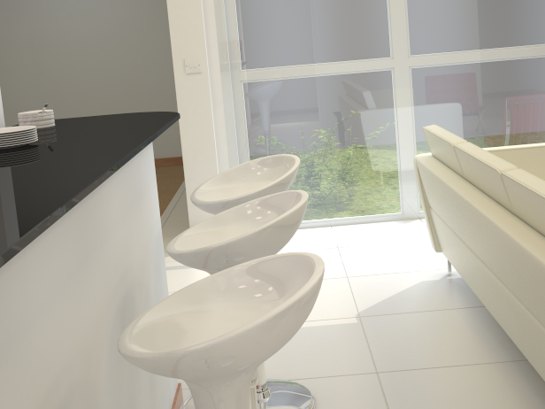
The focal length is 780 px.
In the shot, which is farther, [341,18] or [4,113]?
[4,113]

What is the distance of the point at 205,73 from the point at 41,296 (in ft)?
14.2

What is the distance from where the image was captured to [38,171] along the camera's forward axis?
1919 mm

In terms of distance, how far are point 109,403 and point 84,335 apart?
0.29 meters

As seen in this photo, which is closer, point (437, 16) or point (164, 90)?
point (437, 16)

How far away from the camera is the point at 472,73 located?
595cm

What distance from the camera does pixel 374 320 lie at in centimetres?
411

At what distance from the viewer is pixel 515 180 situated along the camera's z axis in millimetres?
2776

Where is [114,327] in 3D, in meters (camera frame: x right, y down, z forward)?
(-0.45, 0.35, 2.26)

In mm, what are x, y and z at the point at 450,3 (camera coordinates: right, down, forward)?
(1355, -1527, 5837)

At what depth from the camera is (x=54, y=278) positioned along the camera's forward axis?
5.66 ft

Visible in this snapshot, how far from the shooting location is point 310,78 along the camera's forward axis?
235 inches

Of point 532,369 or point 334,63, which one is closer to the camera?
point 532,369

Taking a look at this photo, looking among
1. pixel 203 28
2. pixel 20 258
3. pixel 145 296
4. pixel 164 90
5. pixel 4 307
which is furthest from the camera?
pixel 164 90

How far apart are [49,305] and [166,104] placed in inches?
336

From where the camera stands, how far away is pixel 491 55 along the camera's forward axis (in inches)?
233

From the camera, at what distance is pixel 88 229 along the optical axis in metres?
2.04

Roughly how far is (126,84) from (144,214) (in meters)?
7.42

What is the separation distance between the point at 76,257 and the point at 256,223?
2.44 feet

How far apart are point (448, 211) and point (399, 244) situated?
1.58 meters

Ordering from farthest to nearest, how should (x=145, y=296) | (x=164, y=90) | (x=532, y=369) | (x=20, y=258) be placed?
(x=164, y=90), (x=532, y=369), (x=145, y=296), (x=20, y=258)

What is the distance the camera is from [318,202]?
6.16 metres

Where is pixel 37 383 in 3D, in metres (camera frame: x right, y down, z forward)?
(-0.46, 0.35, 1.57)
